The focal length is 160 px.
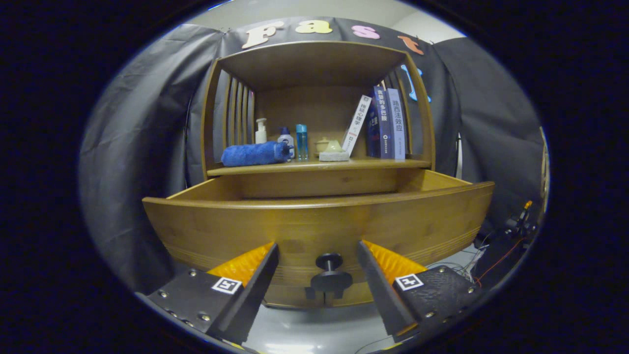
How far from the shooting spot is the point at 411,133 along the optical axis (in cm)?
38.4

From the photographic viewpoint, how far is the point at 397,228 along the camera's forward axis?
14.4 centimetres

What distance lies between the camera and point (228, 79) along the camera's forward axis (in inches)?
13.45

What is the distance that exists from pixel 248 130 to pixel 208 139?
293 millimetres

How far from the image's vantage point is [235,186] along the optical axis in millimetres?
395

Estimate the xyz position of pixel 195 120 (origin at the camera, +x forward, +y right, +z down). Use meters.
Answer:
(0.542, -0.586, -0.345)

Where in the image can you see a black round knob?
[329, 261]

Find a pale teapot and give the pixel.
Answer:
(324, 143)

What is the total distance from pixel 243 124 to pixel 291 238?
1.748 ft

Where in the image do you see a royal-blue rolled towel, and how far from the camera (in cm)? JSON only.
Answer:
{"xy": [254, 154], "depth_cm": 35.5}

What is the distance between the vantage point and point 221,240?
144 millimetres

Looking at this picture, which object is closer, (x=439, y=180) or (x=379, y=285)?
(x=379, y=285)

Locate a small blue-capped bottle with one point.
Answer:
(287, 138)

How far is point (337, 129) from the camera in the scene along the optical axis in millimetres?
619

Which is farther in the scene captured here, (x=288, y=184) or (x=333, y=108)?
(x=333, y=108)

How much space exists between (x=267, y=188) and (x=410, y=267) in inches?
15.68

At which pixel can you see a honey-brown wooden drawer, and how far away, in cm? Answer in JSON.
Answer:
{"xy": [315, 226], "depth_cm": 14.1}

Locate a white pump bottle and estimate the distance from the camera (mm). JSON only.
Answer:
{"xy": [261, 132], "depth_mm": 542}

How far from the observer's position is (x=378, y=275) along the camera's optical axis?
84 millimetres

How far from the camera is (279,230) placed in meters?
0.141

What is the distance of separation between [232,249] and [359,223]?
14.0cm

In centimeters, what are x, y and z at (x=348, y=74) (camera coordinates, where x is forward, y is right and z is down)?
(45.6, 11.2, -46.1)
